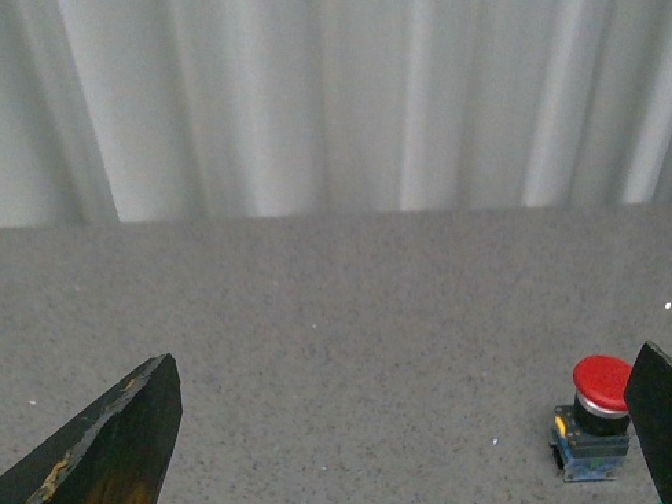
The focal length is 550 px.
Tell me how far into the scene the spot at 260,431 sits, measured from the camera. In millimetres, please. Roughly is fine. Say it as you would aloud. three hundred seventy-three millimetres
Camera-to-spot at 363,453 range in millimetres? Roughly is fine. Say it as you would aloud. three hundred fifty-five millimetres
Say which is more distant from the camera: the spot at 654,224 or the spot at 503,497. the spot at 654,224
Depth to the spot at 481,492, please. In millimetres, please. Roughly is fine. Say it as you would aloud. three hundred twenty-eight millimetres
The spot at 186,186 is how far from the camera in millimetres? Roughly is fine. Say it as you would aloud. six hundred twenty-four millimetres
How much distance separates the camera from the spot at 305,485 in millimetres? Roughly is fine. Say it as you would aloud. three hundred thirty-seven millimetres
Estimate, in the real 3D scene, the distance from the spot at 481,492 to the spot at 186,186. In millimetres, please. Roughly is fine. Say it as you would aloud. four hundred fifty millimetres
